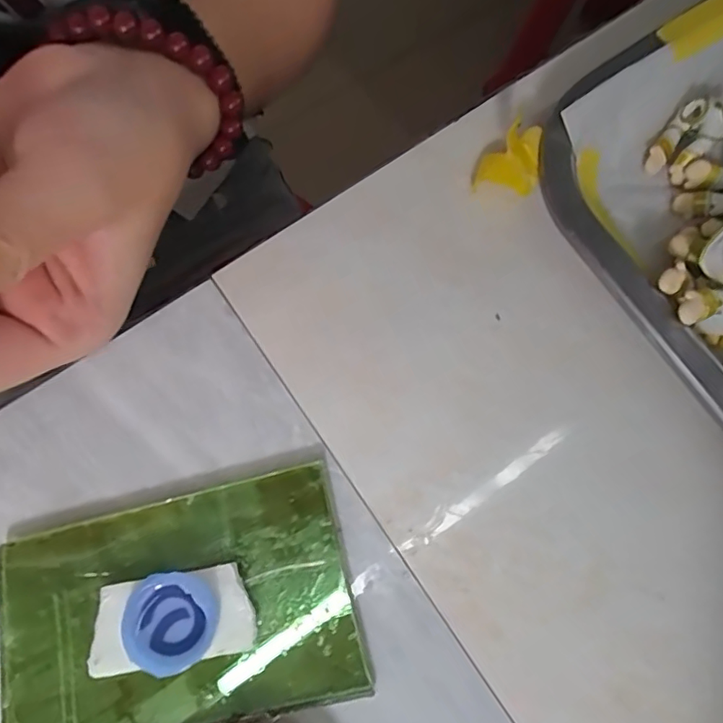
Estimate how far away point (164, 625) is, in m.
0.151
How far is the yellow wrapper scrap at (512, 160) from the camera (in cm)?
18.4
